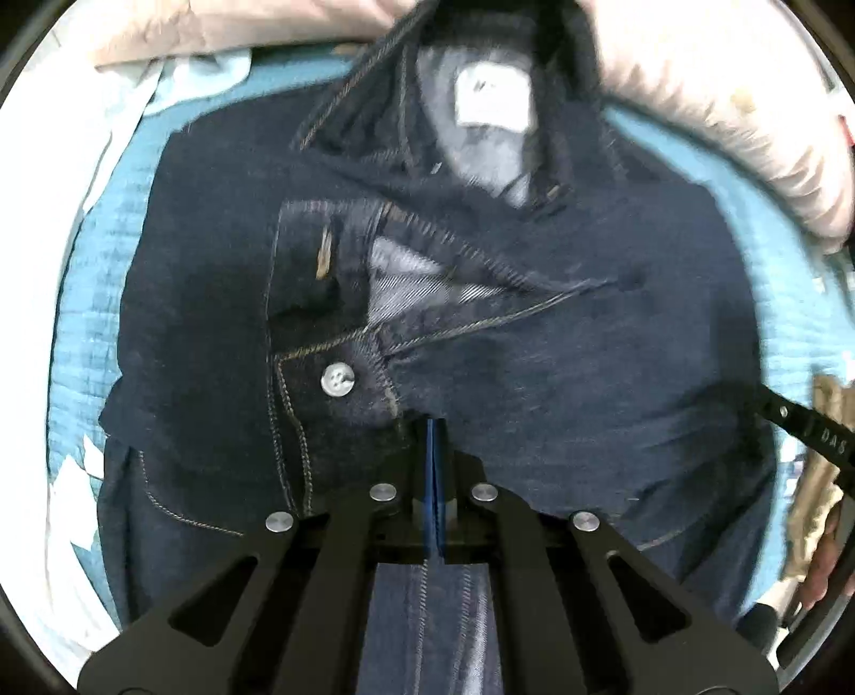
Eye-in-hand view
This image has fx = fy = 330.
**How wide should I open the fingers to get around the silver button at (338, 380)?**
I'd say 1.5 centimeters.

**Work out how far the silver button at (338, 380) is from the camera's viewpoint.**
I'd say 13.2 centimeters.

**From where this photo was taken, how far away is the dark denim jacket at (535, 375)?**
Close to 14.5 centimeters.

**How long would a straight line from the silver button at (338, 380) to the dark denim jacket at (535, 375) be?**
Roughly 8.7 centimeters in a straight line.

